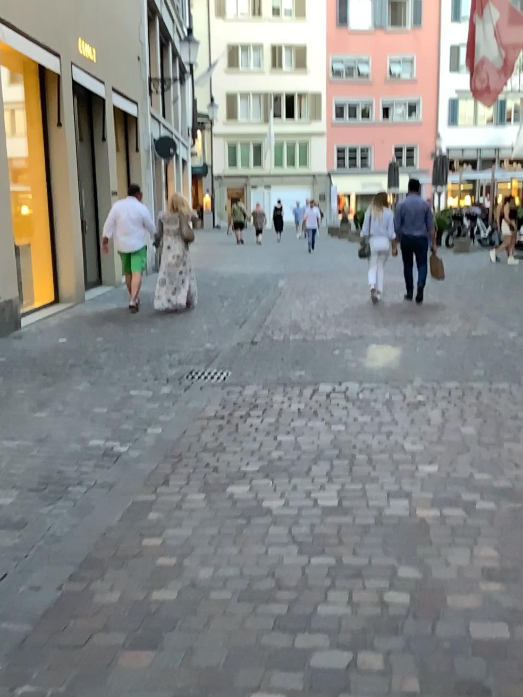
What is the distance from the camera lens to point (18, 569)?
321 cm

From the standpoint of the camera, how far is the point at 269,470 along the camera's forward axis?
4265mm

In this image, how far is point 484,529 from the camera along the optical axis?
3.43 metres

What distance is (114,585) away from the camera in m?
3.06

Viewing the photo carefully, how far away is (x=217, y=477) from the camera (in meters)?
4.19

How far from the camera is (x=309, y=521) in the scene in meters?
3.58

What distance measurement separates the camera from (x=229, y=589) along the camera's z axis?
9.74 feet

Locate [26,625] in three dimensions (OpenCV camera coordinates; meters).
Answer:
(-0.77, 0.91, 2.77)

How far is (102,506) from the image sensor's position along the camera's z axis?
3897mm

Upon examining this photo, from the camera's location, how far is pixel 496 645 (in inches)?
99.2

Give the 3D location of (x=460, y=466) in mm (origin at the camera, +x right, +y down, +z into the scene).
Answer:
(982, 586, 4187)
